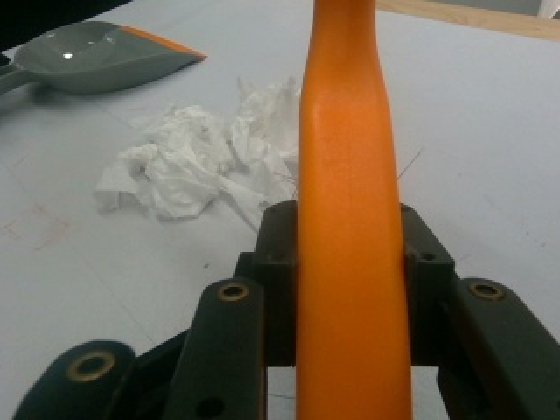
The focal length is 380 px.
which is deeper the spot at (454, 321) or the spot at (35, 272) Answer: spot at (35, 272)
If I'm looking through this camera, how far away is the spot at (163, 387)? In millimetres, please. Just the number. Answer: 65
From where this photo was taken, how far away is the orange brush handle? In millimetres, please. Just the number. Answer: 76
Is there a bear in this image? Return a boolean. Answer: False
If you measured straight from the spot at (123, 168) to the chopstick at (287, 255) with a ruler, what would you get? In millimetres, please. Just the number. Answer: Chopstick not found
